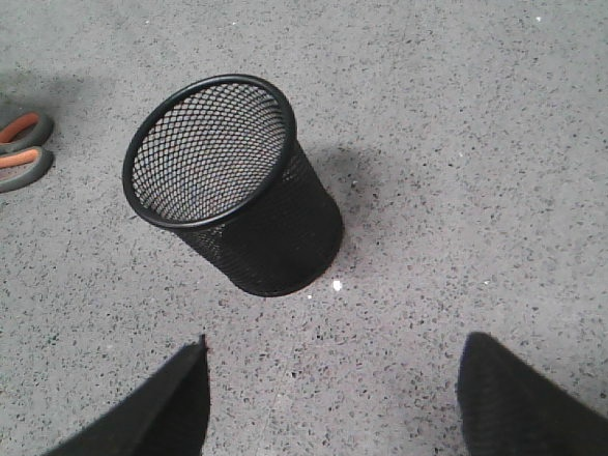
Lining my fingers up with the scissors seen at (26, 130) takes a sideways move of 26.5 cm left.
Depth-wise, along the approach, the scissors seen at (26, 130) lies in front of the fingers by 35.7 cm.
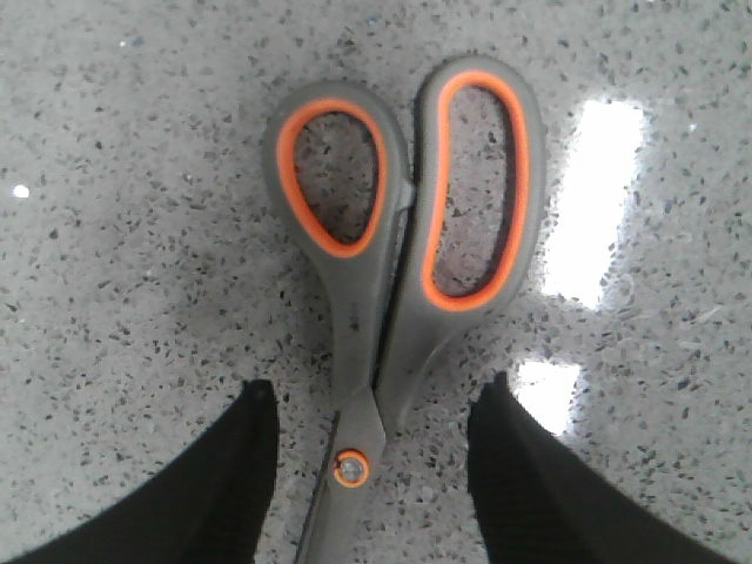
Lining my fingers up with the scissors seen at (390, 337) takes a sideways move of 0.5 cm right.
Depth-wise, along the approach, the scissors seen at (390, 337) lies in front of the fingers by 4.7 cm.
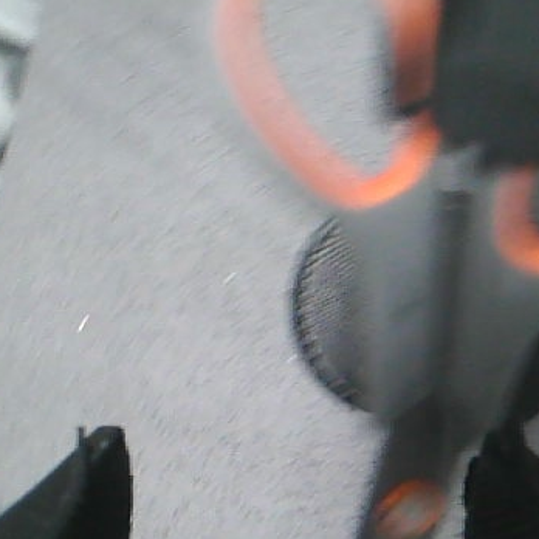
Lining my fingers up with the scissors seen at (465, 282) takes a sideways move of 2.8 cm right.
Depth-wise, along the approach, the scissors seen at (465, 282) lies in front of the fingers by 2.1 cm.
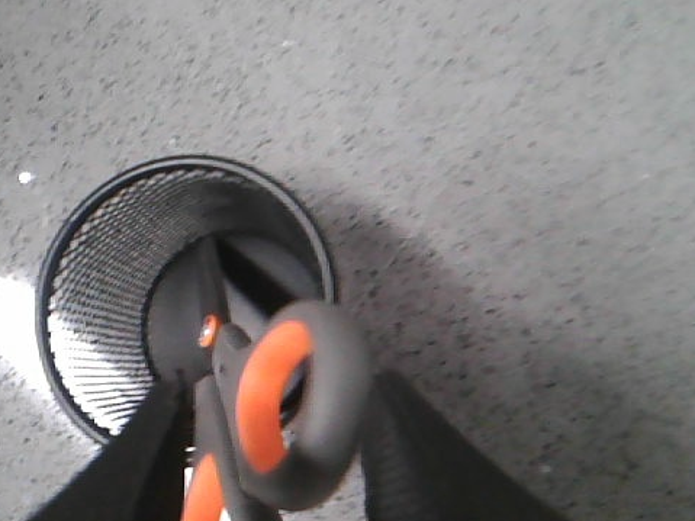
Lining my fingers up with the scissors seen at (305, 415) takes a sideways move of 0.4 cm right.
